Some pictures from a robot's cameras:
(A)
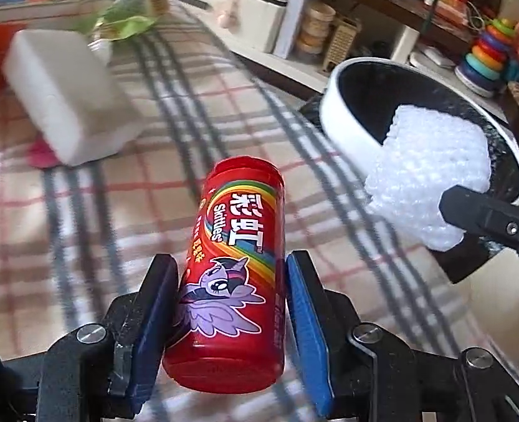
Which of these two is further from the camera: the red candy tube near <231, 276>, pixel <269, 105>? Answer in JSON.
{"estimate": "pixel <269, 105>"}
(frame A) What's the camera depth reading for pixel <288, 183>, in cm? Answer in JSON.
{"estimate_cm": 23.1}
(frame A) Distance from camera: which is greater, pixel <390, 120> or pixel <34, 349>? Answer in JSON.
{"estimate": "pixel <390, 120>"}
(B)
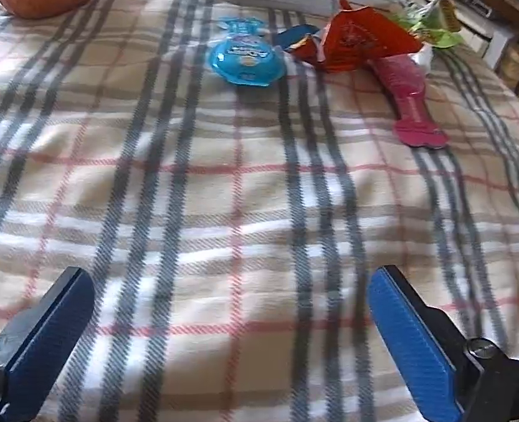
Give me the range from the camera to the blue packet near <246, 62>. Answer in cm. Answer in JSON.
{"estimate_cm": 20.1}
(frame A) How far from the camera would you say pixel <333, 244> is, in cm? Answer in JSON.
{"estimate_cm": 21.1}
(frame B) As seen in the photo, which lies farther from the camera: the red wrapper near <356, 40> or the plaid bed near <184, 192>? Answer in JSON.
{"estimate": "red wrapper"}
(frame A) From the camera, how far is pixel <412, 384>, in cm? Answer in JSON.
{"estimate_cm": 6.7}
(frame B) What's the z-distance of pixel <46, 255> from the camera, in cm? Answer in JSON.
{"estimate_cm": 13.5}
